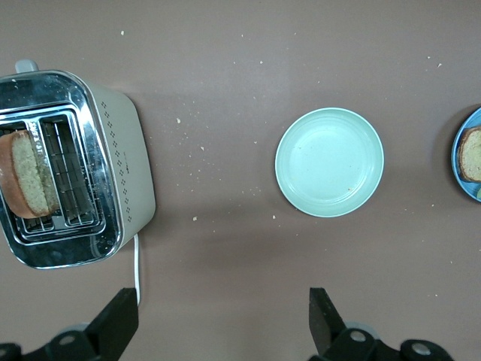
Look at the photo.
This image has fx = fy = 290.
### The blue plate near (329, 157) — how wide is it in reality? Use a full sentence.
Side to side, the width of the blue plate near (329, 157) is about 19.9 centimeters.

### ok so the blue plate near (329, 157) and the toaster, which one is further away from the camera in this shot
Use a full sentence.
Comparing the toaster and the blue plate near (329, 157), the more distant object is the blue plate.

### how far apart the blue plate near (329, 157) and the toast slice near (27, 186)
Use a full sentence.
A straight line from the blue plate near (329, 157) to the toast slice near (27, 186) would be 46.3 centimeters long.

